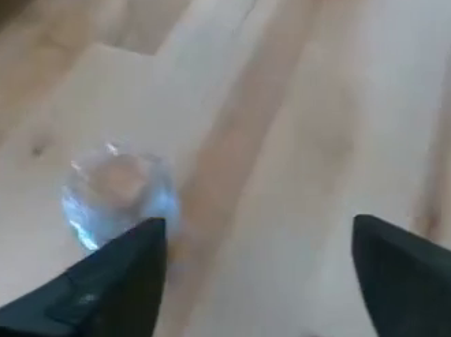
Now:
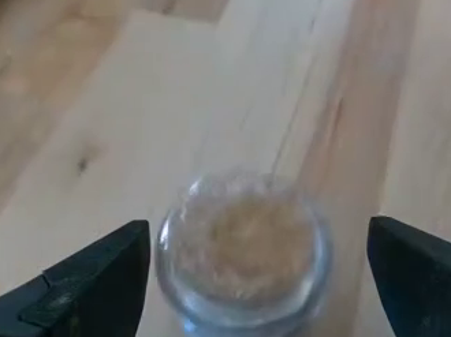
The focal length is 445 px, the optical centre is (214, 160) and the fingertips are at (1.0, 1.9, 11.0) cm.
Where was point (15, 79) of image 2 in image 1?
out of view
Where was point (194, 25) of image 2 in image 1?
[137, 55]
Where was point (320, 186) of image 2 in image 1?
[205, 168]
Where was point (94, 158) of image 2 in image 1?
[49, 147]
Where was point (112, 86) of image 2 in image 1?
[68, 97]
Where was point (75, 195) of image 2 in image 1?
[30, 173]
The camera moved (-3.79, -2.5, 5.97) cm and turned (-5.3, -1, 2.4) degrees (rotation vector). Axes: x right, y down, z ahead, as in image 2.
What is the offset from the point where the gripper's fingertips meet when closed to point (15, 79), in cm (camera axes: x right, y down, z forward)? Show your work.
Match in image 1: out of view, so can't triangulate
Depth by eye ≈ 20.3 cm
Right of the camera = (x − centre x) × depth ÷ focal length = (15 − 214) × 20.3 ÷ 445 = -9.1 cm
Down from the camera = (y − centre y) × depth ÷ focal length = (79 − 160) × 20.3 ÷ 445 = -3.7 cm
From the fingertips = (right, down, depth) − fingertips = (-9.1, -3.7, 20.3) − (1.0, 1.9, 11.0) = (-10.1, -5.6, 9.3) cm
Between the fingers? no
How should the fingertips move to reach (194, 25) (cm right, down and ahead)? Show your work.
Match in image 1: (137, 55)
Lens distortion: small
Corrected for the turn = (137, 55) rotated by (5.3, 1, -2.4) degrees = (138, 14)
Shift in x = 138 − 194 = -56 px
Pixels from centre = 138 − 214 = -76 px
Depth = (focal length × move right − pixels from centre × move ahead) ÷ shift = (445 × (-3.79) − (-76) × 5.97) ÷ (-56) = (-1686.55 − (-453.72)) ÷ (-56) = -1232.83 ÷ (-56) = 22.0 cm
Right of the camera = (x − centre x) × depth ÷ focal length = (194 − 214) × 22.0 ÷ 445 = -1.0 cm
Down from the camera = (y − centre y) × depth ÷ focal length = (25 − 160) × 22.0 ÷ 445 = -6.7 cm
From the fingertips = (right, down, depth) − fingertips = (-1.0, -6.7, 22.0) − (1.0, 1.9, 11.0) = (-2.0, -8.6, 11.0) cm
Between the fingers? no
